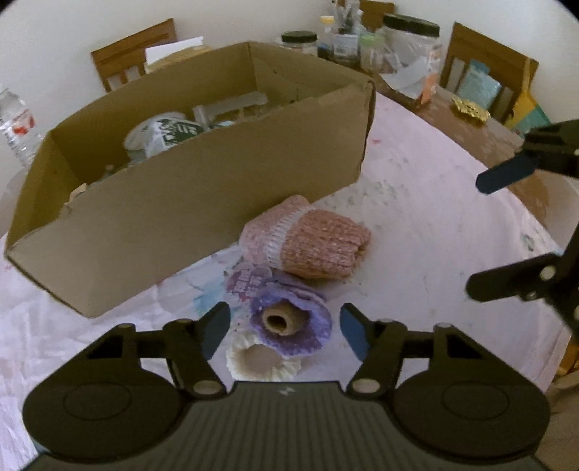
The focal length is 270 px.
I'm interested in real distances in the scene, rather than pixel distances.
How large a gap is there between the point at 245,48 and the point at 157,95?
0.128 meters

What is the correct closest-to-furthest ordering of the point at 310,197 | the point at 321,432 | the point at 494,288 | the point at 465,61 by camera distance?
the point at 321,432
the point at 494,288
the point at 310,197
the point at 465,61

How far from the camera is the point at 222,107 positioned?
274mm

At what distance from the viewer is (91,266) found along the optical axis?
0.148 metres

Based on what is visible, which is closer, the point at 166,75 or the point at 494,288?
the point at 494,288

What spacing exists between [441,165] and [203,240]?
0.872ft

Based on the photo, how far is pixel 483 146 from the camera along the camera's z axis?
0.293 metres

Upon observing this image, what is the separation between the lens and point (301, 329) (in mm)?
145

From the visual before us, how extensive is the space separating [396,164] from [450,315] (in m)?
0.170

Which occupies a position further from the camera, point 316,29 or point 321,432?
point 316,29

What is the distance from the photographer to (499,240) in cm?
20.0

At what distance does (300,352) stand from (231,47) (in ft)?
1.138

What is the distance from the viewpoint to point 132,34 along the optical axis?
0.738 m

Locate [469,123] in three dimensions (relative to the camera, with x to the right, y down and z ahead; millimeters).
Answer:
(299, -195, 330)

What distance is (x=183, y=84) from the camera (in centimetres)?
27.8

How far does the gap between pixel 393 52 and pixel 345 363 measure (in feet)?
1.362

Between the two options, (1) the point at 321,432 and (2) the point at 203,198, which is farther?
(2) the point at 203,198

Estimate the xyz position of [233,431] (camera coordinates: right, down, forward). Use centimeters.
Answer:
(-1.0, 3.7, 4.2)

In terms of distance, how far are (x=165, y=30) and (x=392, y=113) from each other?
108.6 cm

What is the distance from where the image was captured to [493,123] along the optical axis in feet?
1.111

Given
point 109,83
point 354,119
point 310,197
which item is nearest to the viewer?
point 354,119

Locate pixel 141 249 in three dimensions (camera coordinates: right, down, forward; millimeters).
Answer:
(-99, 4, 166)

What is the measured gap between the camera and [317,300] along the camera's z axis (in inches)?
5.76
